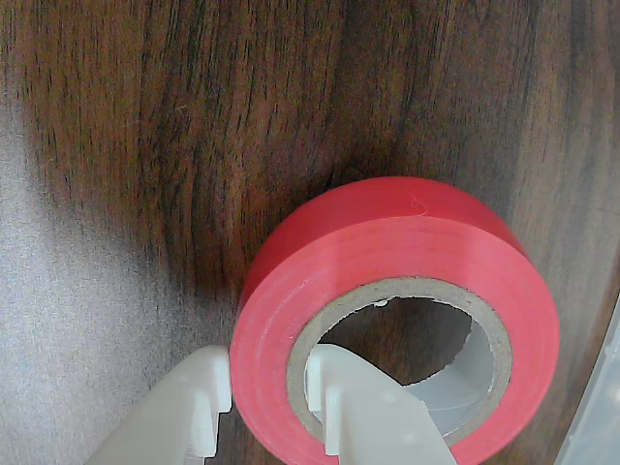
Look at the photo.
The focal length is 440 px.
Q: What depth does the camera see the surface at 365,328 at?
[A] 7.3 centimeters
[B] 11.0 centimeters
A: [B] 11.0 centimeters
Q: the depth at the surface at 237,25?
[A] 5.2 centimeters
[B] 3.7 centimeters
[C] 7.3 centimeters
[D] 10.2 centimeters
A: [C] 7.3 centimeters
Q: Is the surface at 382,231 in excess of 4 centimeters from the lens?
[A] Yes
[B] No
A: [A] Yes
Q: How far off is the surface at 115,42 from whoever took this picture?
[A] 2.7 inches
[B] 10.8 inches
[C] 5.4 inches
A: [A] 2.7 inches
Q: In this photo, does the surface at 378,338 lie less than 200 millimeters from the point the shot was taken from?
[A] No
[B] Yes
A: [B] Yes
